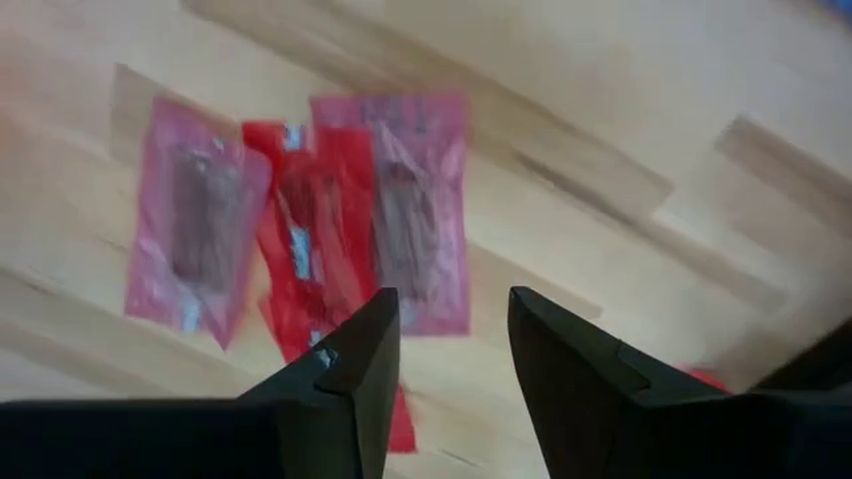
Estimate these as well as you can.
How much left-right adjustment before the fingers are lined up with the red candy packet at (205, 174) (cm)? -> 9.9 cm to the left
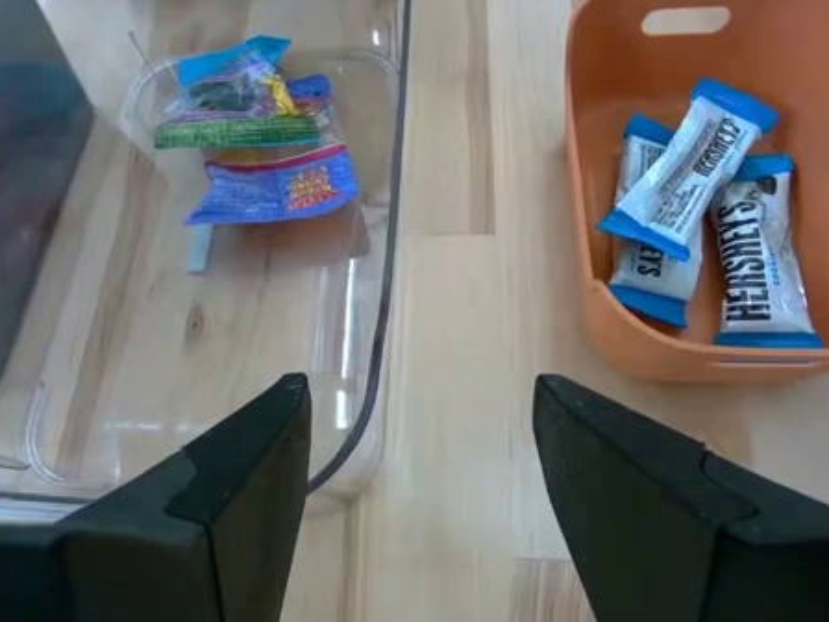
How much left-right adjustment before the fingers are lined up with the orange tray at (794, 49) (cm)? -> 15.9 cm to the right
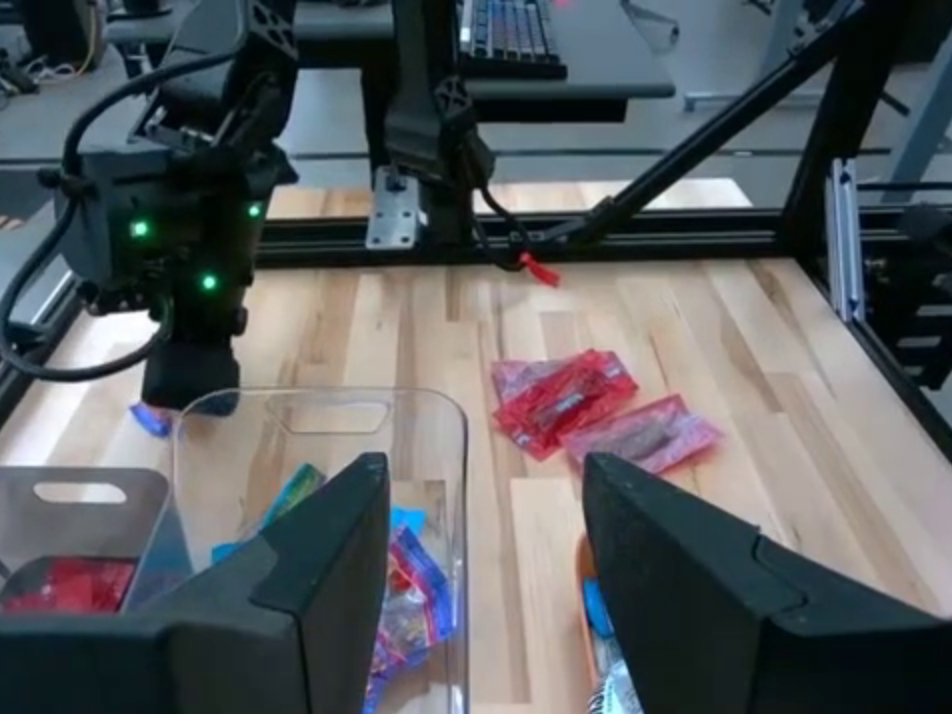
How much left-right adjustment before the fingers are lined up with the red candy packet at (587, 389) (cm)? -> 11.3 cm to the right
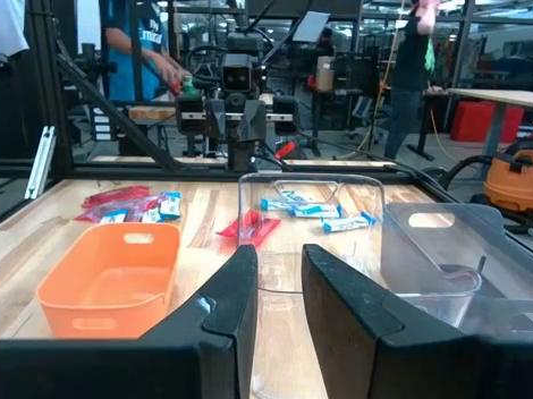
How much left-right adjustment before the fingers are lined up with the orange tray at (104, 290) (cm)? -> 16.8 cm to the left
